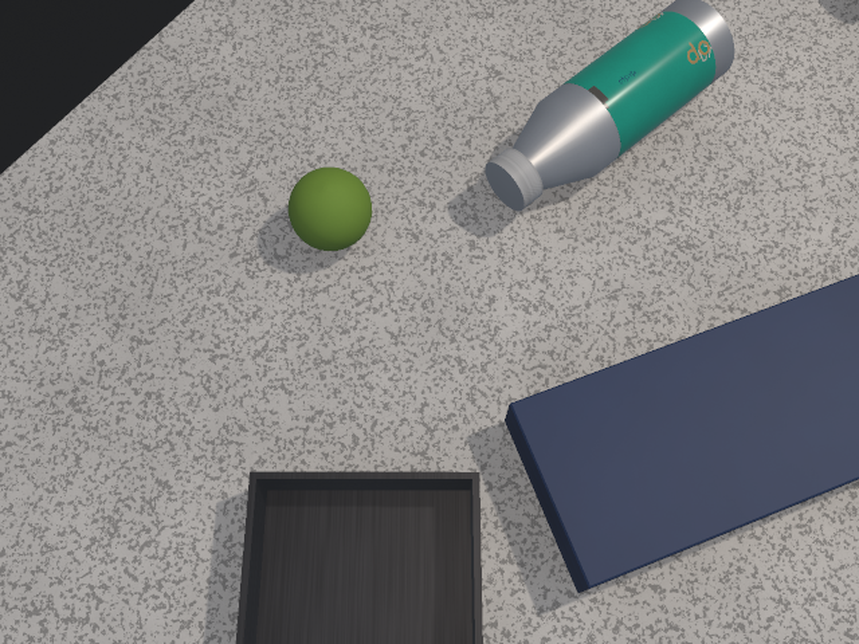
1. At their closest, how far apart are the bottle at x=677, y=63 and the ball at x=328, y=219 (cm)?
6
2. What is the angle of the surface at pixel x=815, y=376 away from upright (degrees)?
90
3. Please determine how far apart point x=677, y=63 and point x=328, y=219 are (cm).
20
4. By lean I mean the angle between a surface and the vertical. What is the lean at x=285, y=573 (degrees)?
90
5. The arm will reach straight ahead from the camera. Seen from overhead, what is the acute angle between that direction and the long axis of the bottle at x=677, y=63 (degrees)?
50
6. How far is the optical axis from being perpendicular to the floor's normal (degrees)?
68
